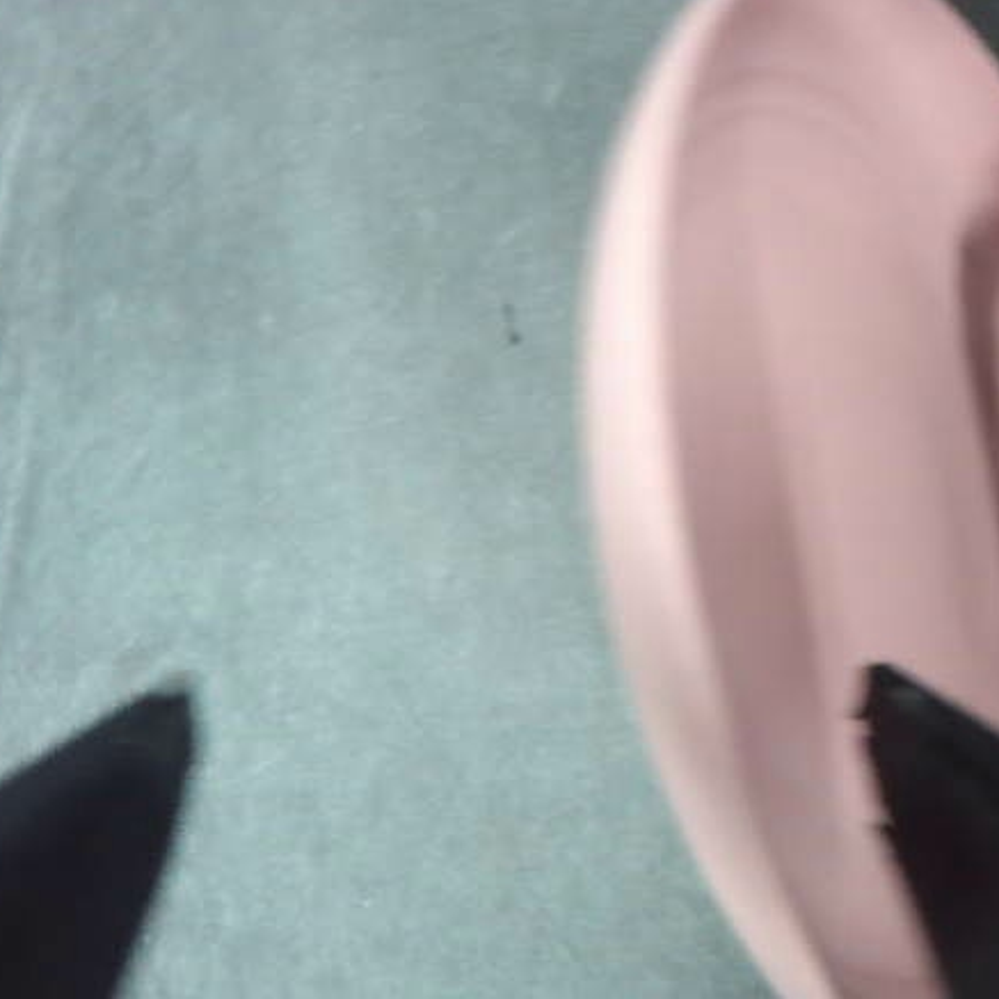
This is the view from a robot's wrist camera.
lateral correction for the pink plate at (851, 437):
right 67 mm
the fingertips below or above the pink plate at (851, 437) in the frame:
below
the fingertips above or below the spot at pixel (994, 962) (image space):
above
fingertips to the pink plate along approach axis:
103 mm
